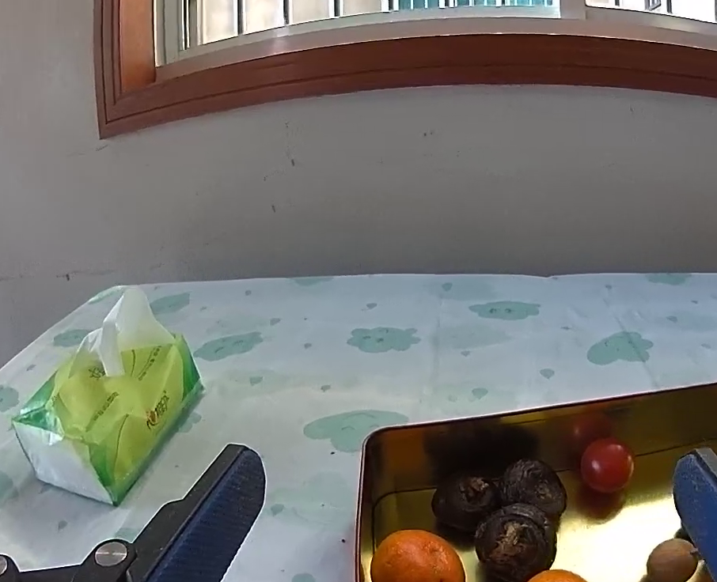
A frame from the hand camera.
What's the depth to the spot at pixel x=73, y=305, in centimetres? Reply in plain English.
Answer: Relative to the camera, the spot at pixel x=73, y=305 sits at a depth of 91.2cm.
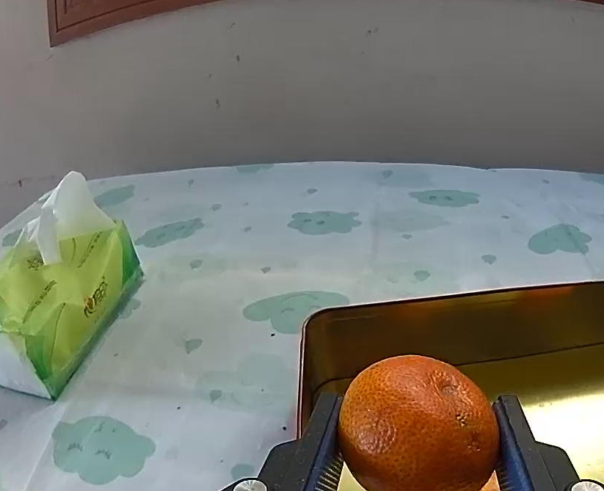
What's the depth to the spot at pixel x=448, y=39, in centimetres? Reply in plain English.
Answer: Relative to the camera, the spot at pixel x=448, y=39 sits at a depth of 53.5cm.
